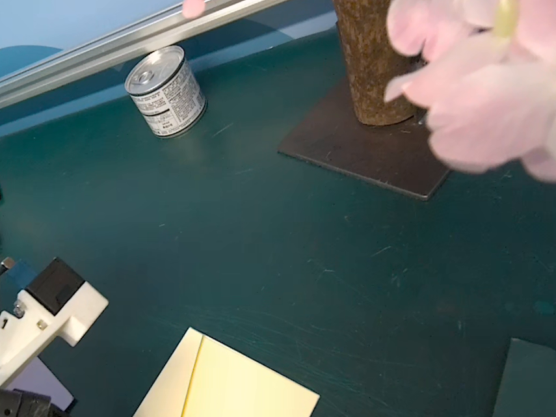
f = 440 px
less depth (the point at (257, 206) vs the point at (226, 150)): the point at (257, 206)
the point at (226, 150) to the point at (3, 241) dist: 12.1 inches
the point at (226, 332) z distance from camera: 12.5 inches
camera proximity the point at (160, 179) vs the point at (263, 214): the point at (263, 214)
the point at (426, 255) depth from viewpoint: 12.5 inches
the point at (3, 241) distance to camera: 19.4 inches
